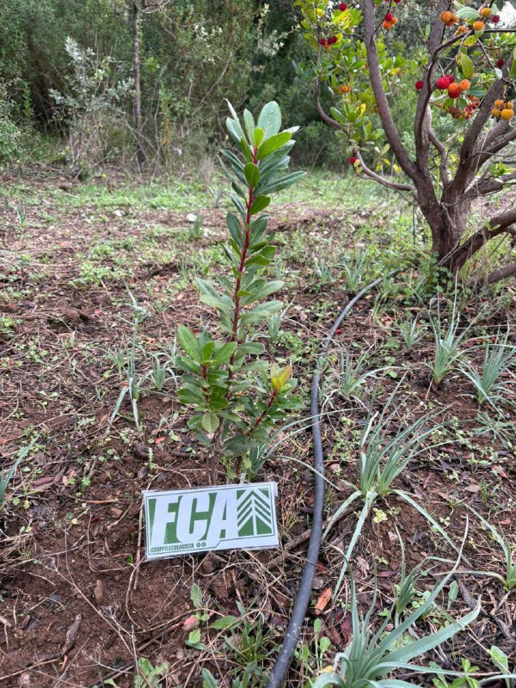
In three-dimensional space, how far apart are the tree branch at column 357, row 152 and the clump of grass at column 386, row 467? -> 114.2 cm
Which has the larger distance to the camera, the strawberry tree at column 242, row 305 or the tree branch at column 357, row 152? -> the tree branch
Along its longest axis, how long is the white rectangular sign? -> 21.1 cm
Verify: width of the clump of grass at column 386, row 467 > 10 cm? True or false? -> true
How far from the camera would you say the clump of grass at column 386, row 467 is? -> 101.4 cm
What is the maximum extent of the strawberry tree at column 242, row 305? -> 57.7 cm
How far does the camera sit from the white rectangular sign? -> 93.1 cm
